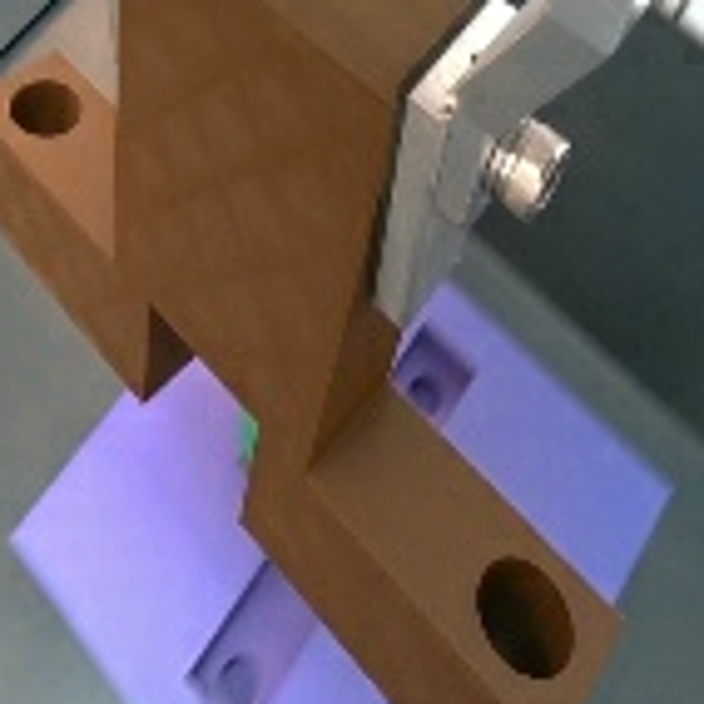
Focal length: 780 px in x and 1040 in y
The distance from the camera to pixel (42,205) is 0.188 m.
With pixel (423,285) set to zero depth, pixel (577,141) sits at 0.311 m.
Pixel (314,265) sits 0.134 m from the camera.
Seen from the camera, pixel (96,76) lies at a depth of 0.518 m.
